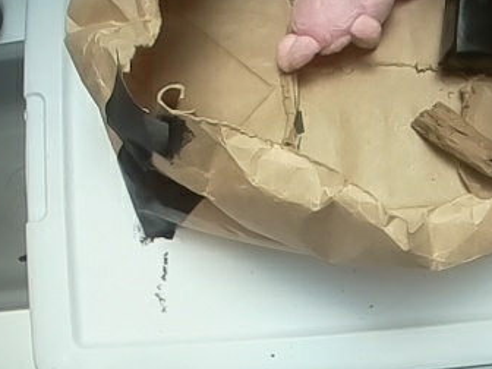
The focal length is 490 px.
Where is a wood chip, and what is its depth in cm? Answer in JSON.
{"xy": [463, 141], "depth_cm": 28.4}
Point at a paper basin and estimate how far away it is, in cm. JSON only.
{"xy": [347, 205], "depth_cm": 18.8}
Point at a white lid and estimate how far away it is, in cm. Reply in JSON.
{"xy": [347, 303], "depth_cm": 29.7}
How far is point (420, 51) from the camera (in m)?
0.31
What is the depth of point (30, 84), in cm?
31.2
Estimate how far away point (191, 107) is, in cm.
30.9
